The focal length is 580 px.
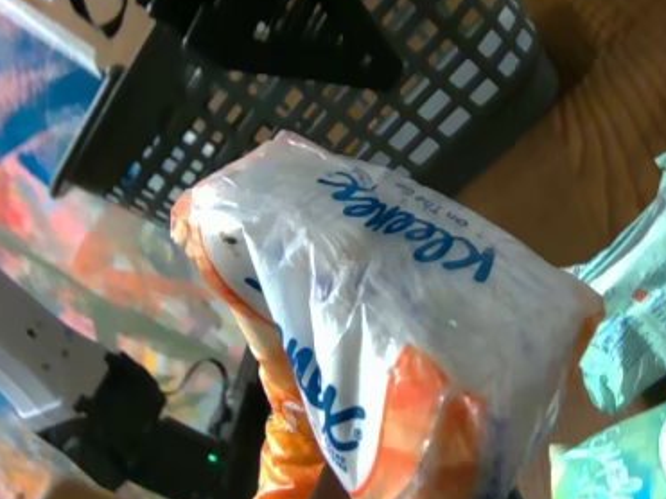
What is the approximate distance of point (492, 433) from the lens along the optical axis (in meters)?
0.06

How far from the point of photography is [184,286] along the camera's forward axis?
1220 mm

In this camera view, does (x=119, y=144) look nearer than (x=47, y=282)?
Yes

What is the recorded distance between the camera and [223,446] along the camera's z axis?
54.6 cm

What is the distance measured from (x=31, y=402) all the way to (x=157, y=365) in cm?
88.8

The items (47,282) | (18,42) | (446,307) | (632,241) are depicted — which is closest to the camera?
(446,307)

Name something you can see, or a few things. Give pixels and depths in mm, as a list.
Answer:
- pack (385, 367): 65 mm

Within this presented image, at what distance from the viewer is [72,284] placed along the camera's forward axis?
123.6cm

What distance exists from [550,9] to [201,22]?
49.2 centimetres

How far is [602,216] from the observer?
0.33 m

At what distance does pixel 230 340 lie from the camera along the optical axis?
4.173 ft

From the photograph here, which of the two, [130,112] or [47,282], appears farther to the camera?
[47,282]

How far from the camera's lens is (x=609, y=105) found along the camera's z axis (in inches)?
15.34

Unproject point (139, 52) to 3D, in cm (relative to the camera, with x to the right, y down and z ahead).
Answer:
(-14.0, -14.3, 44.5)

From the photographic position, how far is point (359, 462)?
6.6 cm

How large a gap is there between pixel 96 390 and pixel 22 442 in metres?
1.33

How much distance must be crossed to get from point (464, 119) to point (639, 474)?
0.34m

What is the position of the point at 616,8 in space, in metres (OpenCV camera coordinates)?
(0.238, -0.203, 0.468)
